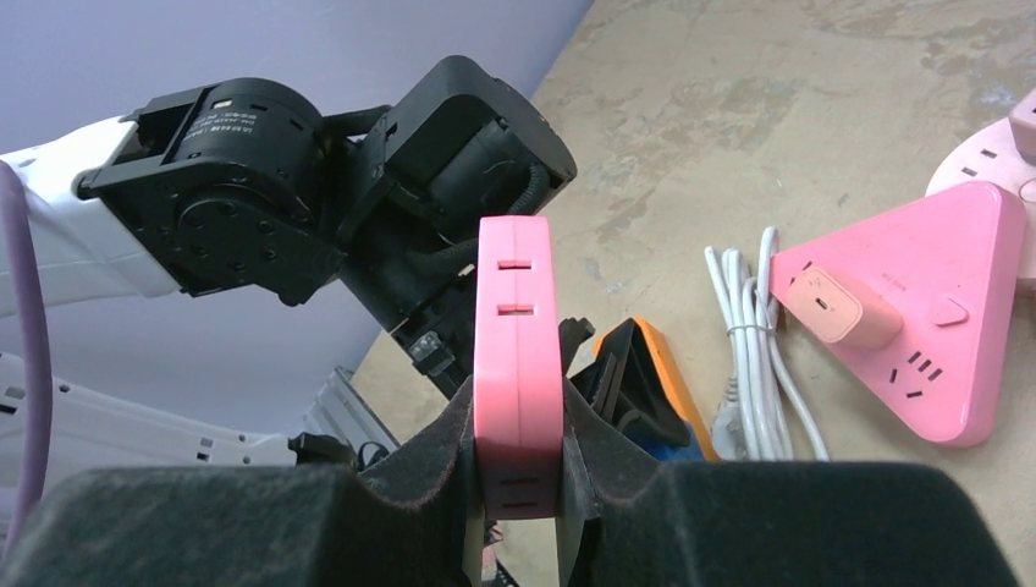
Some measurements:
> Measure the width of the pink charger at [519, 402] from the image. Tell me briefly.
About 16 millimetres across.
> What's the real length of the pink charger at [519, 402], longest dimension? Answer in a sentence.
It comes to about 67 millimetres.
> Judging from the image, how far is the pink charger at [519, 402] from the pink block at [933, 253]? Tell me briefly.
Around 284 millimetres.
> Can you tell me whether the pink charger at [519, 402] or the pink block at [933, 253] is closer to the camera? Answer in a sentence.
The pink charger sits closer.
